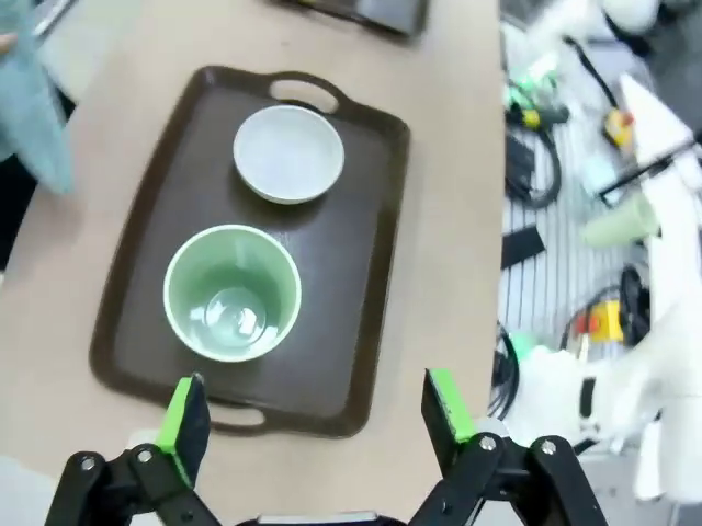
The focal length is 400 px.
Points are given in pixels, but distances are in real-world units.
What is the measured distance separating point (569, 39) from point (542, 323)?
640 millimetres

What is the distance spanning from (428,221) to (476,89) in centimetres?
27.2

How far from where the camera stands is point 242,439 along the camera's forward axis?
14.63 inches

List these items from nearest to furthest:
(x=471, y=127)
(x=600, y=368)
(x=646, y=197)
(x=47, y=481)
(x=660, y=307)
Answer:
(x=47, y=481)
(x=600, y=368)
(x=471, y=127)
(x=646, y=197)
(x=660, y=307)

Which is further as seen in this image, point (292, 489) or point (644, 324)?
point (644, 324)

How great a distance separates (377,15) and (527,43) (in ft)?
1.556

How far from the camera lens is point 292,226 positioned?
1.430 feet

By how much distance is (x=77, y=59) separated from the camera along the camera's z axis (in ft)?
4.219

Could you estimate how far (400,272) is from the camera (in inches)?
18.19

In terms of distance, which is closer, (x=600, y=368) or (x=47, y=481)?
(x=47, y=481)

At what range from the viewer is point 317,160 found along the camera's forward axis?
44.3 centimetres

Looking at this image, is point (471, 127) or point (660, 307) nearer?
point (471, 127)

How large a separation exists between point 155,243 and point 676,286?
43.32 inches

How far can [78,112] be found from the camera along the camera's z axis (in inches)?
15.85

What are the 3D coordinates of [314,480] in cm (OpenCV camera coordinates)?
(-3.0, 22.0, 37.9)

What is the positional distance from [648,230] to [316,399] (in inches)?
27.13

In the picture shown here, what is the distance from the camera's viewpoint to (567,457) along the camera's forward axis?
8.2cm

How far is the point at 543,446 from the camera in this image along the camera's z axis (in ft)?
0.286

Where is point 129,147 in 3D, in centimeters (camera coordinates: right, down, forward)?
(-25.3, -14.8, 41.2)

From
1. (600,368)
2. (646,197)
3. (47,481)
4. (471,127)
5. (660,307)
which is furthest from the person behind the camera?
(660,307)

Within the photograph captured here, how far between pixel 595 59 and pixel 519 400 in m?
2.301

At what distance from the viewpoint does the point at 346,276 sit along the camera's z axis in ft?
1.439

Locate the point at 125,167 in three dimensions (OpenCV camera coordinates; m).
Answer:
(-0.253, -0.121, 0.406)
